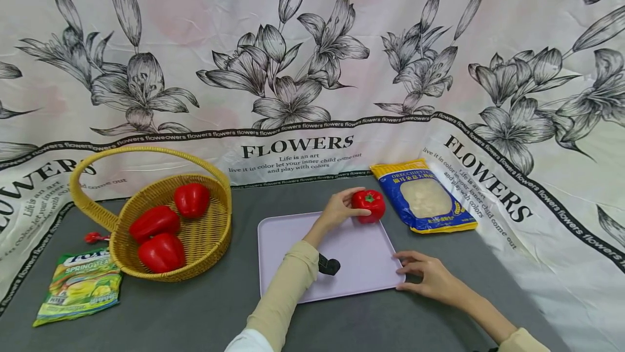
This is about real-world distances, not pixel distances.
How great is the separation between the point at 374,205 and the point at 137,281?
0.53 m

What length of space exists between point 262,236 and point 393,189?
37.8cm

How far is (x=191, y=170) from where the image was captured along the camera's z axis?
1.947ft

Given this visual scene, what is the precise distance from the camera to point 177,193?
21.87 inches

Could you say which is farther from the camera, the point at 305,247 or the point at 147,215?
the point at 147,215

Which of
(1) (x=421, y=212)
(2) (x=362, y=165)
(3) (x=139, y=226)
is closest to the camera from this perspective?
(3) (x=139, y=226)

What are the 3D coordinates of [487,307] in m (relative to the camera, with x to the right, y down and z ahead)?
(0.295, 0.238, 0.388)

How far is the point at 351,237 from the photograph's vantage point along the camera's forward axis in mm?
576

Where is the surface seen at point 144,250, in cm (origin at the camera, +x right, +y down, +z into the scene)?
(-31.6, 15.8, 45.9)

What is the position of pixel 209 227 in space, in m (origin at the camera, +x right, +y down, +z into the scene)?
(-0.235, 0.135, 0.568)

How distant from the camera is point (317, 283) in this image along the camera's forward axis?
1.627ft

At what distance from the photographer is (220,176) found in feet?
1.41

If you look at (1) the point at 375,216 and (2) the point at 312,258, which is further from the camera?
(1) the point at 375,216

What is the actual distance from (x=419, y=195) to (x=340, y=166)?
239mm

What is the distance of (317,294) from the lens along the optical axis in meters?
0.48

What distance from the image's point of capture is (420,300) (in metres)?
0.47

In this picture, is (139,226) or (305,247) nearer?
(305,247)

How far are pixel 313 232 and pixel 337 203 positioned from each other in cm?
9.9

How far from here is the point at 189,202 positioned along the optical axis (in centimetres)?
54.9

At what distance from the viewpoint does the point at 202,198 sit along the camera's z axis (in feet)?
1.91

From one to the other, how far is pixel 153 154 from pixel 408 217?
2.121 feet

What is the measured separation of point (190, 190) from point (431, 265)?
0.54m

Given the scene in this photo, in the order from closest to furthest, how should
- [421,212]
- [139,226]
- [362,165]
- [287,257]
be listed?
[287,257], [139,226], [421,212], [362,165]
